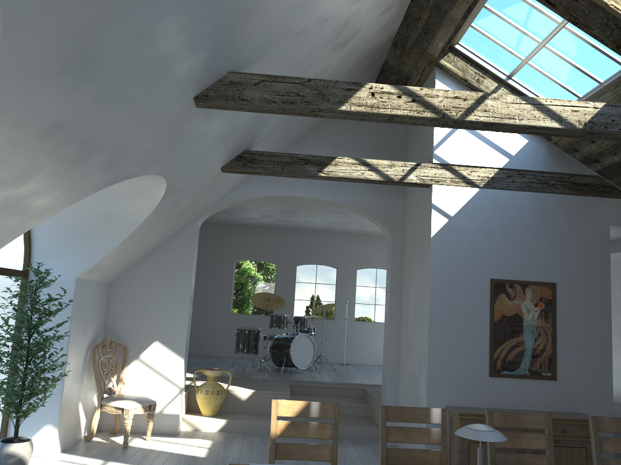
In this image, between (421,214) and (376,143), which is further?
(376,143)

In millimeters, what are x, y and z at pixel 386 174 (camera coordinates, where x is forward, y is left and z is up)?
(5988, -847, 645)

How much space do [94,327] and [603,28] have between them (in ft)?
19.6

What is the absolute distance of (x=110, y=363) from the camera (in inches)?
254

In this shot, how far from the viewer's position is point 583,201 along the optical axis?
607cm

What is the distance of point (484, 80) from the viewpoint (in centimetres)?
608

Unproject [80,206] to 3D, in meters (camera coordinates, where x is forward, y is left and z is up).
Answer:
(5.49, 2.34, 0.26)

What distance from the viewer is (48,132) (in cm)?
302

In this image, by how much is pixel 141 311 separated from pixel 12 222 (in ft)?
11.0

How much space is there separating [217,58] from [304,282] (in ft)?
29.3

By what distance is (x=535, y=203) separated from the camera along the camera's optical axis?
6030 millimetres

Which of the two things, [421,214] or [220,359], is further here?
[220,359]

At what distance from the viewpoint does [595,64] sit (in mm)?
5122

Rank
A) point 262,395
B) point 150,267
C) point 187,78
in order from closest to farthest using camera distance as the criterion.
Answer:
1. point 187,78
2. point 150,267
3. point 262,395

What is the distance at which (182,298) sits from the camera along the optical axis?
6.88 m

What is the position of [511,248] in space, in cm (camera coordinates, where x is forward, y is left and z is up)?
(594, -222, -18)

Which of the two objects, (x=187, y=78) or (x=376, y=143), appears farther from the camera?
(x=376, y=143)

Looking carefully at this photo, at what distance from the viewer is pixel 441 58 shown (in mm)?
6085

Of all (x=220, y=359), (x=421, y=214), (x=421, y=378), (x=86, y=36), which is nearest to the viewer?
(x=86, y=36)

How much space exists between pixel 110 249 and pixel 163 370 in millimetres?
1886

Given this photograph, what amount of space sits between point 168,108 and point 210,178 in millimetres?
2154

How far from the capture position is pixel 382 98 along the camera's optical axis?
13.2ft

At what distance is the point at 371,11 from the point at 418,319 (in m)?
3.36
